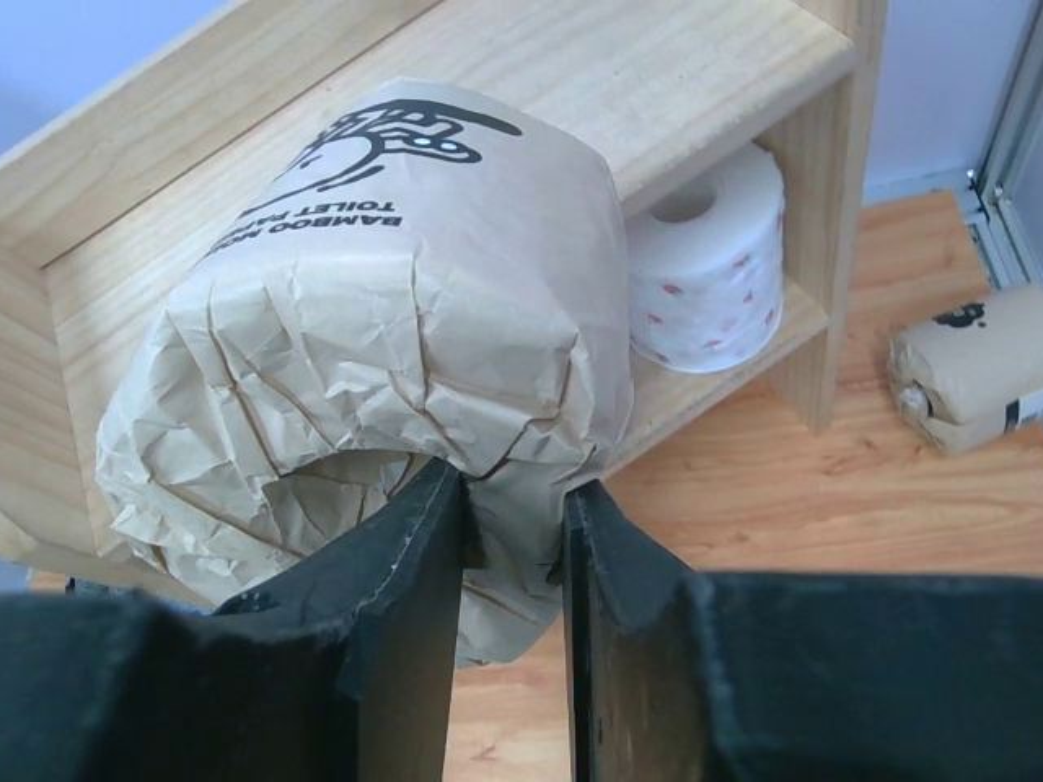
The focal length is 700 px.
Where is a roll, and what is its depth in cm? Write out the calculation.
Pixel: (991, 365)
Opposite edges: (967, 303), (1021, 426)
Size in pixels = √((1021 - 967)² + (426 - 303)²) = 134 px
Physical size ≈ 10.5 cm
Distance = focal length × physical size / size in pixels = 700 × 10.5 / 134 = 54.9 cm
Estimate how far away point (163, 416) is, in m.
0.125
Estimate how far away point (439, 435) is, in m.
0.123
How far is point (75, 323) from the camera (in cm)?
34.4
